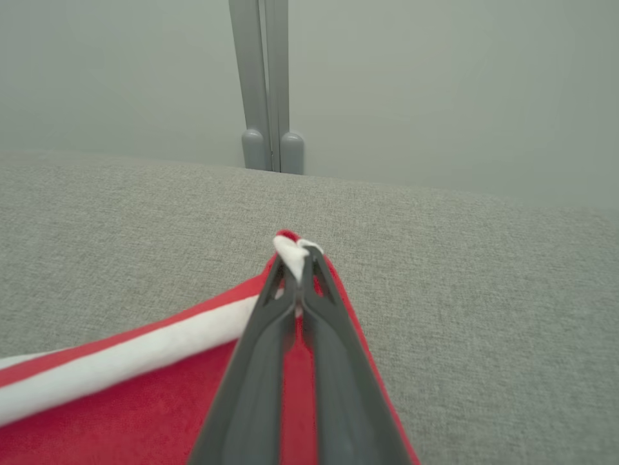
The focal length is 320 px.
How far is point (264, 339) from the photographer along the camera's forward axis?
0.071 meters

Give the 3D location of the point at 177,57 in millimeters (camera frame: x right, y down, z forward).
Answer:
(-197, -263, 462)

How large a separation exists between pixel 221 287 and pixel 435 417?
11.8cm

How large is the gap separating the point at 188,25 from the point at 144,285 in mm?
417

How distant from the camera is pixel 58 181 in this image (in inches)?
9.32

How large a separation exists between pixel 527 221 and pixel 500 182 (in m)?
0.348

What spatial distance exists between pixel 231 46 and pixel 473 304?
1.466 feet

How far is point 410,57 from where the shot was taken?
1.381ft

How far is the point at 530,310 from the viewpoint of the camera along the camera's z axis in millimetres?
179

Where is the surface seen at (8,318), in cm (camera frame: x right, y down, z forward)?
(-15.8, 4.5, 15.3)

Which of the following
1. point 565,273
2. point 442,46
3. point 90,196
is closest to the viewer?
point 565,273

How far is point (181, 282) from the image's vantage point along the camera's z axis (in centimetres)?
17.4

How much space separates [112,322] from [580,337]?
9.45 inches

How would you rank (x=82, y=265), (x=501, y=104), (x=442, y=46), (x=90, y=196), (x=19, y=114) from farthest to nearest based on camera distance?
(x=19, y=114), (x=501, y=104), (x=442, y=46), (x=90, y=196), (x=82, y=265)

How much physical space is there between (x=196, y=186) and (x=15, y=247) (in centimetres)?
12.2

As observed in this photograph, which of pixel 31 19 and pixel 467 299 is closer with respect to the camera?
pixel 467 299

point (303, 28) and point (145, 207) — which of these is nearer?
point (145, 207)

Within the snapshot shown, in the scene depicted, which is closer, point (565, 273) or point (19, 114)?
point (565, 273)

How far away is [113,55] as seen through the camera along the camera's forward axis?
1.543 feet

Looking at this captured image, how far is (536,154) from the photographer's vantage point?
492 millimetres

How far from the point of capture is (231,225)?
0.210 meters

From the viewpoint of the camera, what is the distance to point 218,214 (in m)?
0.217

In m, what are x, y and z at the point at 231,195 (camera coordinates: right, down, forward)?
(-0.057, -0.027, 0.234)
